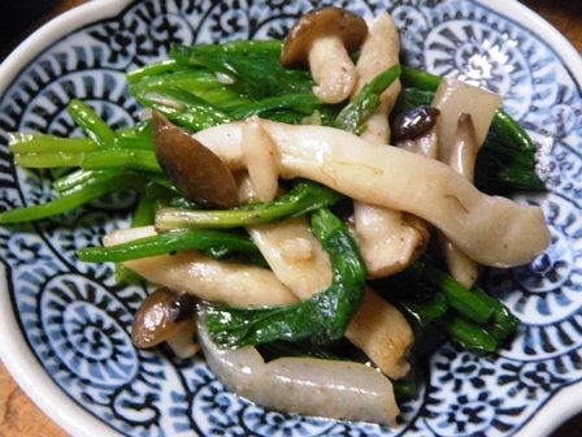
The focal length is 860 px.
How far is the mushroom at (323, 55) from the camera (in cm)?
25.2
